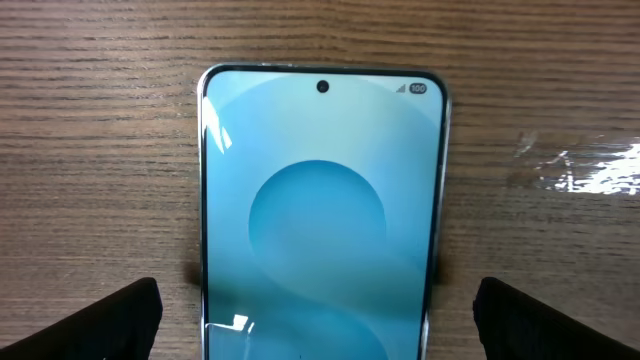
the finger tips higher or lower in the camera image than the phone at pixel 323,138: Lower.
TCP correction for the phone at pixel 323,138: 0.2 centimeters to the right; 4.2 centimeters up.
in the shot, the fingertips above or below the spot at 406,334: Above.
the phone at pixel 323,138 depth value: 9.4 centimeters.
